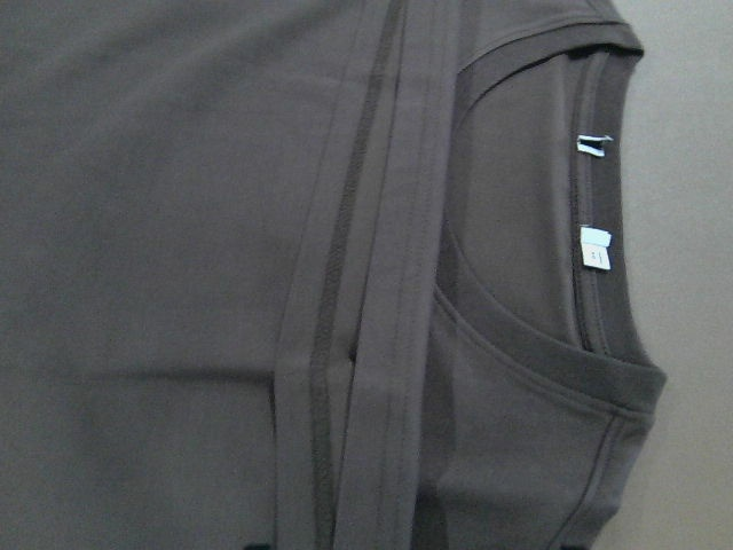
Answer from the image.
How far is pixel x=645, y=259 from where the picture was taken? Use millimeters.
It's about 238 mm away.
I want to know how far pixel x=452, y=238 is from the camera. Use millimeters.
Its depth is about 238 mm.
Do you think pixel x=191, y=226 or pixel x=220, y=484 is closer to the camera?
The nearer one is pixel x=220, y=484.
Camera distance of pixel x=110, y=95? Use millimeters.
Maybe 260 mm.
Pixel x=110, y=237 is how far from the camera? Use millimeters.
About 233 mm.
